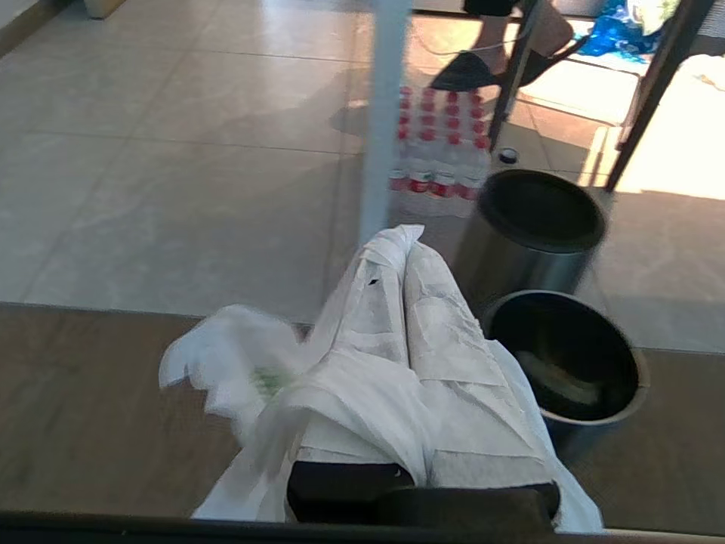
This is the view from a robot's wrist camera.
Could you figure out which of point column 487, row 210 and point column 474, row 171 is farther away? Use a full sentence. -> Between point column 487, row 210 and point column 474, row 171, the one lying at greater depth is point column 474, row 171.
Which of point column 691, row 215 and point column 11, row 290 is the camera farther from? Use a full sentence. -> Of point column 691, row 215 and point column 11, row 290, the more remote from the camera is point column 691, row 215.
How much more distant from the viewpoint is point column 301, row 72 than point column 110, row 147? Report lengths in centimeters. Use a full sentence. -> How much farther point column 301, row 72 is than point column 110, row 147 from the camera: 39cm.
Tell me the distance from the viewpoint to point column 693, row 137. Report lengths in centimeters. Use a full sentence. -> The distance between the camera and point column 693, row 137 comes out to 163cm.
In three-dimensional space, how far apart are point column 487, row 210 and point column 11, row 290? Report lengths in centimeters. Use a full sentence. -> The vector from point column 487, row 210 to point column 11, row 290 has a length of 95cm.
